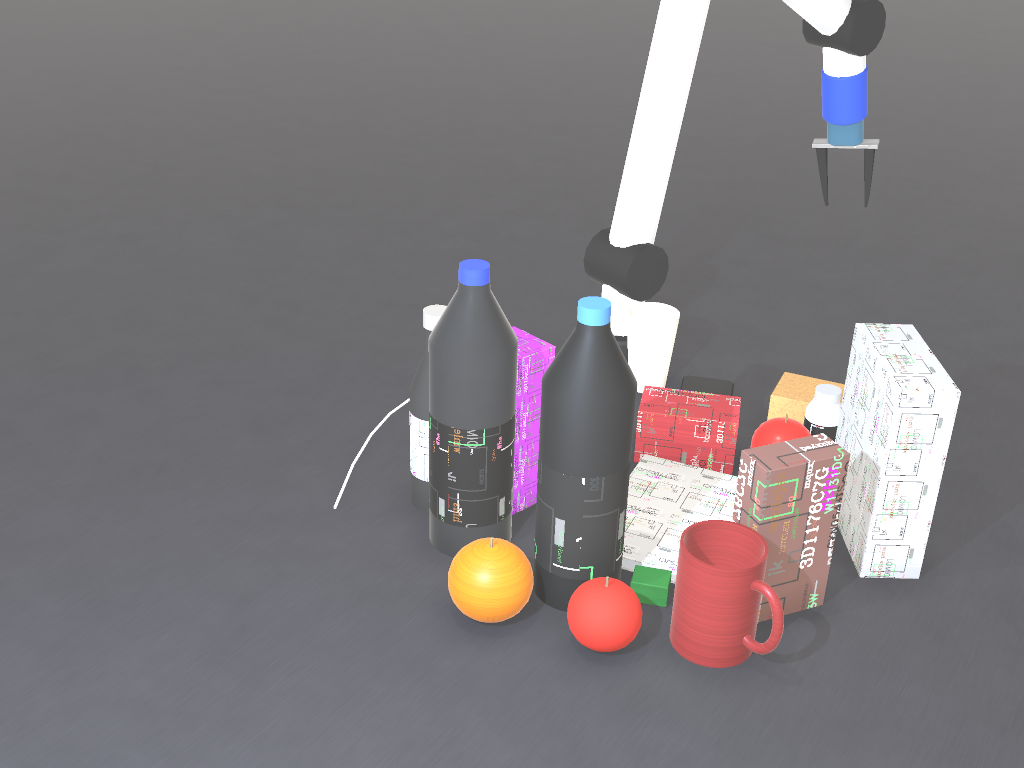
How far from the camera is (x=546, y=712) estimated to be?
3.409 feet

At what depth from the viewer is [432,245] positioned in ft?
6.735

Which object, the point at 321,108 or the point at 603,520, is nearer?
the point at 603,520

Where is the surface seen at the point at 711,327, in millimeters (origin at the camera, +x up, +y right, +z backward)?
(85, 299, -1779)

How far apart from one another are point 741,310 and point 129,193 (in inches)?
46.57

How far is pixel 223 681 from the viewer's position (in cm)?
106.2

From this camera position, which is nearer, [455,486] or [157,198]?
[455,486]

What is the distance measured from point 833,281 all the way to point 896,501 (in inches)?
32.91

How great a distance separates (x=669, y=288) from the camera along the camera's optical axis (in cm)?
191.0

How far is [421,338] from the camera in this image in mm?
1716

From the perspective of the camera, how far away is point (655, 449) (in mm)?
1408

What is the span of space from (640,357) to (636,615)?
530 millimetres

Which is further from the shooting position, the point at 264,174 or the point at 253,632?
the point at 264,174

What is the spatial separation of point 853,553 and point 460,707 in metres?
0.468

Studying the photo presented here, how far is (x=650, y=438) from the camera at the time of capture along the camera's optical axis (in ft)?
4.603

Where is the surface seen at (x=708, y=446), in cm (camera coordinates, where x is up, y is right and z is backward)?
(-7.3, 23.0, -139.1)

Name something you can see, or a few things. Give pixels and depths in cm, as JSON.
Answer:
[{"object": "cup", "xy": [651, 341], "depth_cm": 153.8}]

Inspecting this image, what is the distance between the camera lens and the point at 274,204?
2.221 meters
